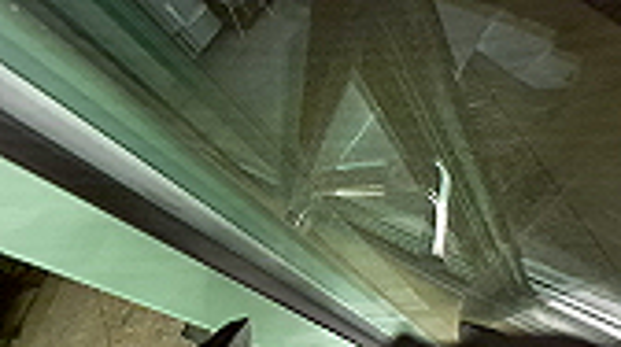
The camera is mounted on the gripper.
camera-nearest of the surface at (530, 53) and the surface at (519, 116) ... the surface at (530, 53)
camera depth of the surface at (611, 64) ... 12 cm
viewer distance to the surface at (72, 38) ... 12 cm
camera range to the surface at (593, 71) ... 12 cm
the surface at (519, 116) → the surface at (72, 38) length ... 18 cm
d(the surface at (593, 71), the surface at (53, 75)) ... 21 cm
distance from the surface at (593, 83) to the surface at (530, 53) ... 3 cm
the surface at (593, 83) camera distance ... 13 cm
